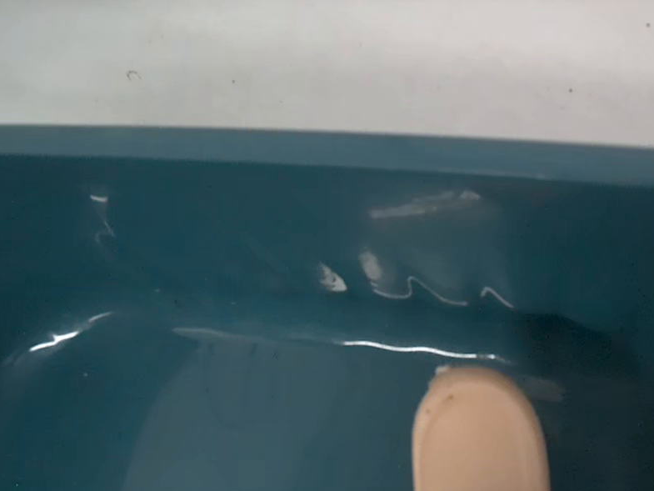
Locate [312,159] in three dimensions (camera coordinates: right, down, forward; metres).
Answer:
(-0.001, -0.012, 0.089)

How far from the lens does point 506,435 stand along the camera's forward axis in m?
0.091

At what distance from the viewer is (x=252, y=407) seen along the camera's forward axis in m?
0.144

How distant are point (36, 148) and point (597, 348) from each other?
0.360ft

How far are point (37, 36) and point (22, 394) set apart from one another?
128mm

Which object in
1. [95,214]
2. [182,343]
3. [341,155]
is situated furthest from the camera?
[182,343]

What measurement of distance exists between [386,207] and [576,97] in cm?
8.1

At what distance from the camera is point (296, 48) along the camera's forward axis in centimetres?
18.8

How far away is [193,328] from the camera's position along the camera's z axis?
0.517 ft

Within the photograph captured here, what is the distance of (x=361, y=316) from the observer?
0.132 meters

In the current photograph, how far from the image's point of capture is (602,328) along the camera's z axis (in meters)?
0.101

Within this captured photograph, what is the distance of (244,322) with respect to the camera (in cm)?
15.1

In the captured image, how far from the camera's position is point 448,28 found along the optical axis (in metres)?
0.167

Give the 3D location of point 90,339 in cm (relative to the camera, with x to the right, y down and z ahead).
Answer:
(-5.8, 2.3, 17.0)

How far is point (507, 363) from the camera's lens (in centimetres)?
11.7

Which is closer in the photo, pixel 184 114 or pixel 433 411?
pixel 433 411

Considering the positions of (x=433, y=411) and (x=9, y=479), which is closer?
(x=433, y=411)

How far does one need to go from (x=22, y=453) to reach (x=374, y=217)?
0.383ft

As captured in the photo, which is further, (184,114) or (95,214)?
(184,114)

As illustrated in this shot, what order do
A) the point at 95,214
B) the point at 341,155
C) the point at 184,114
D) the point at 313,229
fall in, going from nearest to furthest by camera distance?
the point at 341,155, the point at 313,229, the point at 95,214, the point at 184,114

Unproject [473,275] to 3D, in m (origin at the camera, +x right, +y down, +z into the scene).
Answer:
(0.028, 0.005, 0.103)

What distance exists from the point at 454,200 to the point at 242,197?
1.52 inches
